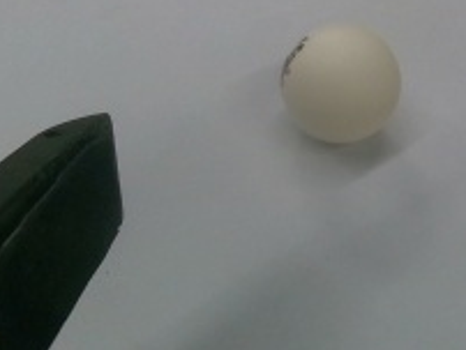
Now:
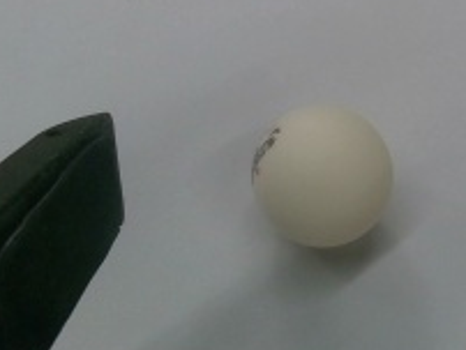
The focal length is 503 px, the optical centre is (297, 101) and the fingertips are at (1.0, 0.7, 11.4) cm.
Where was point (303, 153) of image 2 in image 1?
[330, 57]
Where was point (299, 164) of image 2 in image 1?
[326, 65]
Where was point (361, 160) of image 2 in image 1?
[377, 69]
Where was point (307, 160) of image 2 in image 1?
[333, 63]
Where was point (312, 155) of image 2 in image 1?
[338, 59]
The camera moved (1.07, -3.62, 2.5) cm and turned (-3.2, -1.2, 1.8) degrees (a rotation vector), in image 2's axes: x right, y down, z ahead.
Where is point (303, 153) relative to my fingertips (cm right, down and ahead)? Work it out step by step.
Match in image 1: (330, 57)
Lens distortion: small
Corrected for the turn = (330, 57) rotated by (3.2, 1.2, -1.8) degrees = (339, 27)
Parallax in y = 27 - 153 = -126 px
Pixels from centre = 27 - 101 = -74 px
Depth = (focal length · move down - pixels from centre · move ahead) / parallax = (503 · (-3.62) - (-74) · 2.5) / (-126) = (-1820.86 - (-185)) / (-126) = -1635.86 / (-126) = 13.0 cm
Right of the camera = (x - centre x) · depth / focal length = (303 - 297) · 13.0 / 503 = 0.2 cm
Down from the camera = (y - centre y) · depth / focal length = (153 - 101) · 13.0 / 503 = 1.3 cm
From the fingertips = (right, down, depth) - fingertips = (0.2, 1.3, 13.0) - (1.0, 0.7, 11.4) = (-0.8, 0.6, 1.6) cm
Would closing now pinch that exact spot? maybe
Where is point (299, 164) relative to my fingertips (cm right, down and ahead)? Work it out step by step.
Match in image 1: (326, 65)
Lens distortion: small
Corrected for the turn = (326, 65) rotated by (3.2, 1.2, -1.8) degrees = (335, 35)
Parallax in y = 35 - 164 = -129 px
Pixels from centre = 35 - 101 = -66 px
Depth = (focal length · move down - pixels from centre · move ahead) / parallax = (503 · (-3.62) - (-66) · 2.5) / (-129) = (-1820.86 - (-165)) / (-129) = -1655.86 / (-129) = 12.8 cm
Right of the camera = (x - centre x) · depth / focal length = (299 - 297) · 12.8 / 503 = 0.1 cm
Down from the camera = (y - centre y) · depth / focal length = (164 - 101) · 12.8 / 503 = 1.6 cm
From the fingertips = (right, down, depth) - fingertips = (0.1, 1.6, 12.8) - (1.0, 0.7, 11.4) = (-0.9, 0.9, 1.4) cm
Would closing now pinch that exact spot? maybe
